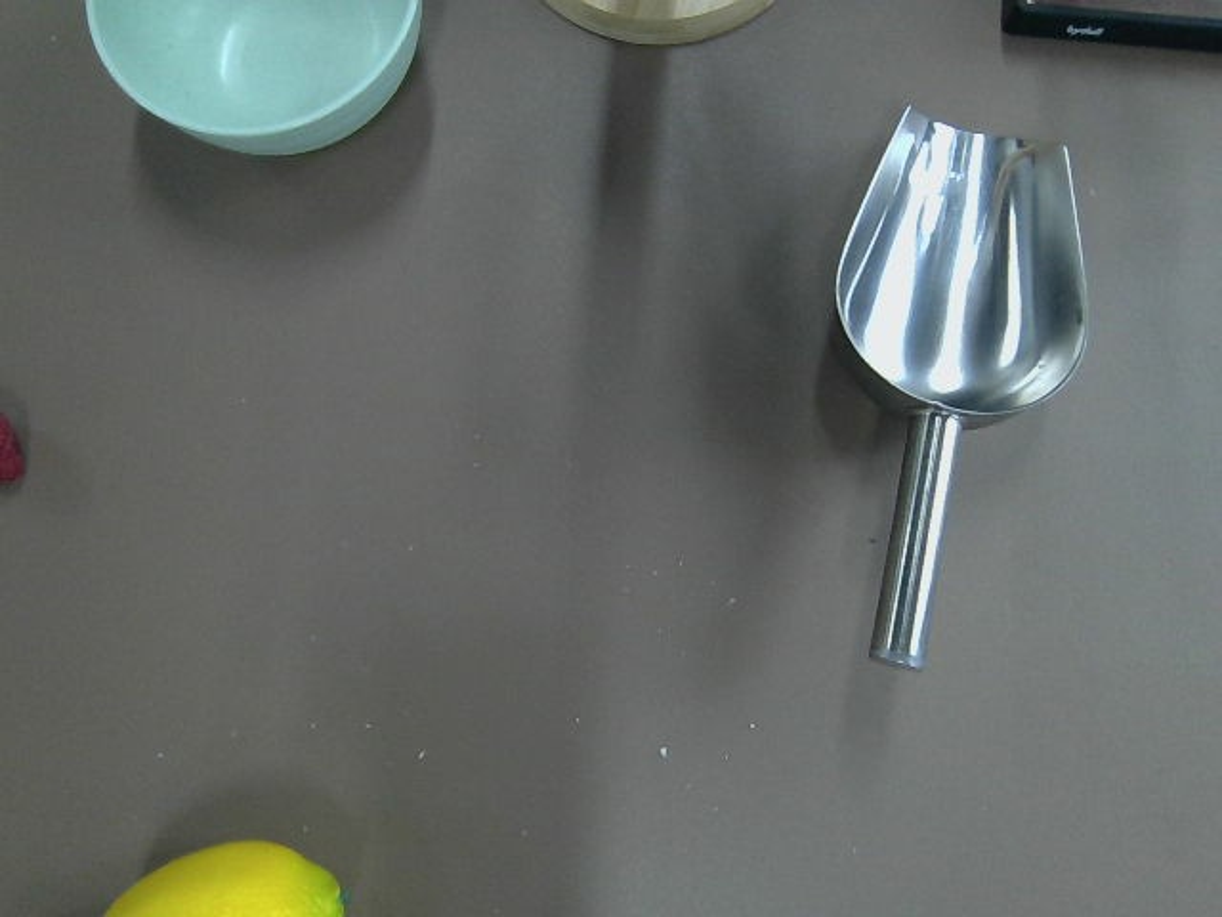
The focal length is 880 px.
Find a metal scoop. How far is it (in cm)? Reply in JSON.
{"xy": [961, 281], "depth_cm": 35.9}
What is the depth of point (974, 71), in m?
0.396
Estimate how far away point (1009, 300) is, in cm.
35.4
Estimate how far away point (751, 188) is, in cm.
39.0
